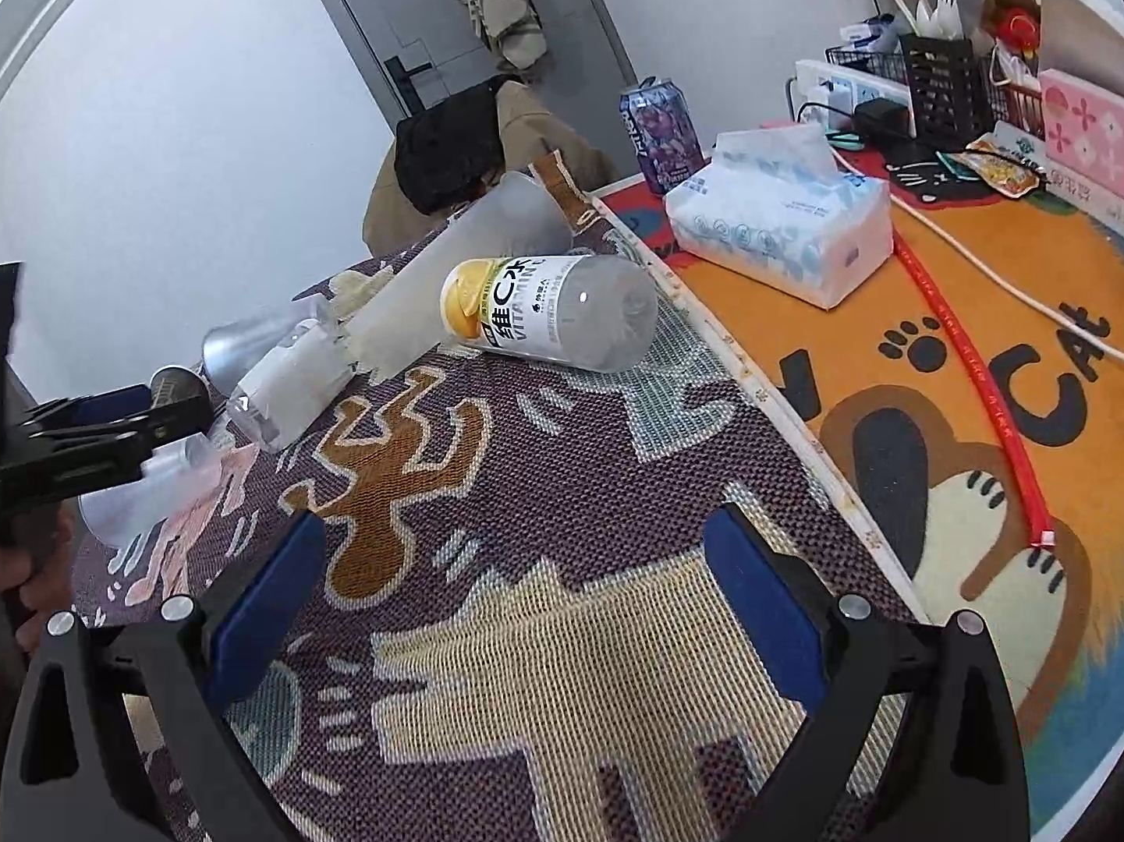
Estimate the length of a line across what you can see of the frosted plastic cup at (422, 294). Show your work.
Real size ≈ 19.6 cm
Edge pixels: (349, 348), (553, 199)
Apparent size = √((553 − 349)² + (348 − 199)²) = 253 px
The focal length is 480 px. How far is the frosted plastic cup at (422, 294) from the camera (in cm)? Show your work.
Distance from the camera = focal length × real size ÷ apparent size = 480 × 19.6 ÷ 253 = 37.2 cm
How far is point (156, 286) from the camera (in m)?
1.635
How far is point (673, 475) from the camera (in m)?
0.194
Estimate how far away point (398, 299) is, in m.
0.355
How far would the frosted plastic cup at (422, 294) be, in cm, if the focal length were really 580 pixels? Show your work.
Distance from the camera = focal length × real size ÷ apparent size = 580 × 19.6 ÷ 253 = 44.9 cm
